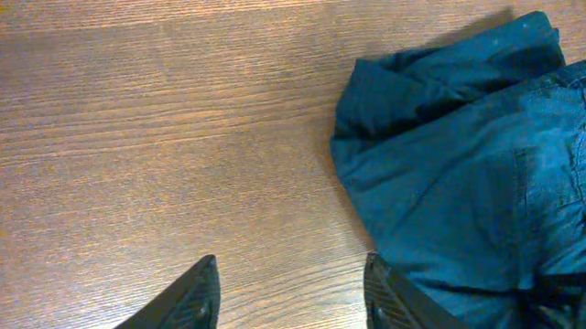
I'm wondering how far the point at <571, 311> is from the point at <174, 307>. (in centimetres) 32.5 cm
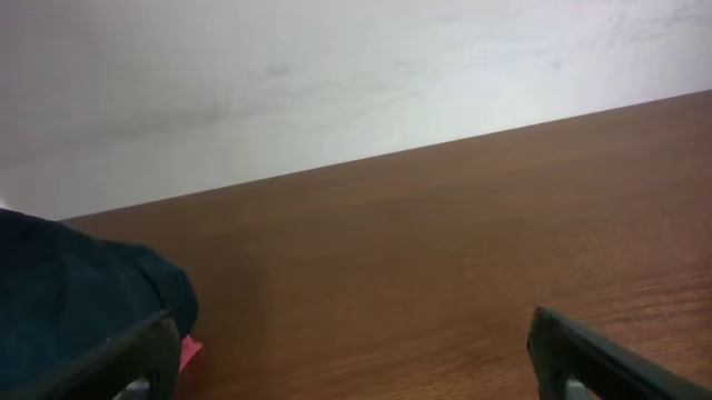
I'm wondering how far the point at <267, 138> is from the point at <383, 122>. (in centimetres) 19.2 cm
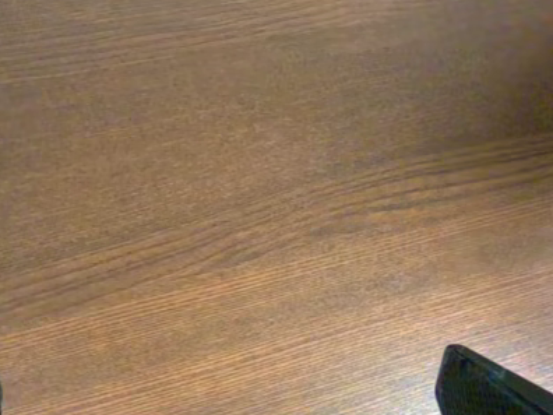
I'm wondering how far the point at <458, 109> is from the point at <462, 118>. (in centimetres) 0.8 cm
